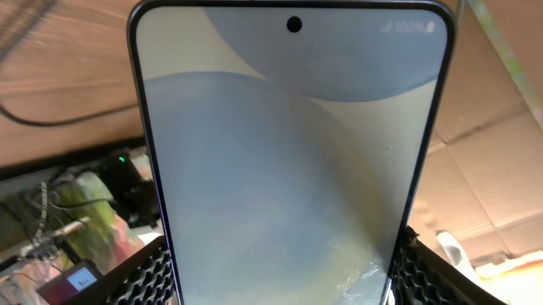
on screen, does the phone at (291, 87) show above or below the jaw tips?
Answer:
above
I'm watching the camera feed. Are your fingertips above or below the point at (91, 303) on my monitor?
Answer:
above
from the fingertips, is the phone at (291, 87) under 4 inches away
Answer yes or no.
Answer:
yes
